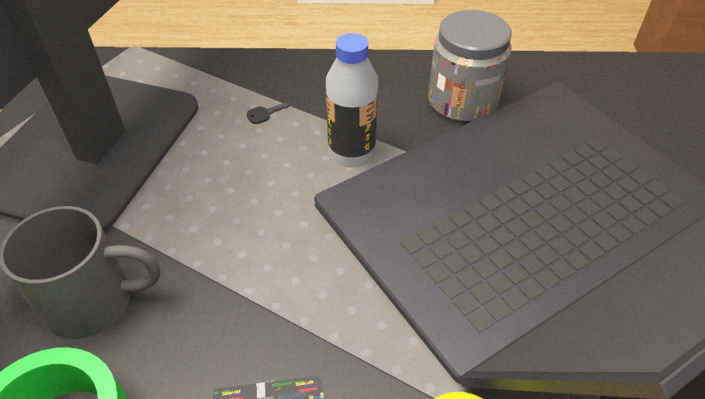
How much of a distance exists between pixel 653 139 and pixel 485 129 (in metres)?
0.19

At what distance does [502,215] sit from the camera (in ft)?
1.88

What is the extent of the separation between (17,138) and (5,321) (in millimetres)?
227

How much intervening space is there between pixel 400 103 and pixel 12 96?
401 mm

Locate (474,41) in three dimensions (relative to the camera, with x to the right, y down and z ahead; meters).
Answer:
(0.126, -0.163, 0.618)

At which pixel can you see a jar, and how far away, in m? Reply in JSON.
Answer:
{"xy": [469, 64], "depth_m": 0.624}

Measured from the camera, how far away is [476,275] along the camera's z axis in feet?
1.73

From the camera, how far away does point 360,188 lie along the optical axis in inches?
23.53

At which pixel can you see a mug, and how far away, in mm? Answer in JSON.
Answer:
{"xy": [83, 287], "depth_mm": 462}

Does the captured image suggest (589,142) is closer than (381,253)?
No

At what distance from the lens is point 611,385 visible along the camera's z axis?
0.30 metres

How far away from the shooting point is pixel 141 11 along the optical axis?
248.4cm

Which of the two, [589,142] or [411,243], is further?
[589,142]

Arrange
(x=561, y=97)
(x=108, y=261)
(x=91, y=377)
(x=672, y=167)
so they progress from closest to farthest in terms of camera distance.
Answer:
1. (x=91, y=377)
2. (x=108, y=261)
3. (x=672, y=167)
4. (x=561, y=97)

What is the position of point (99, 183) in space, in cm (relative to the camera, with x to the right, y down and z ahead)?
(-25.6, -1.6, 60.4)

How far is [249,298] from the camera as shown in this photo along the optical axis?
1.725 feet

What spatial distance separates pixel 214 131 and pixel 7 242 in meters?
0.26

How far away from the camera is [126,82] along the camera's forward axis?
71.3 cm

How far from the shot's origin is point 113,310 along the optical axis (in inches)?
19.82
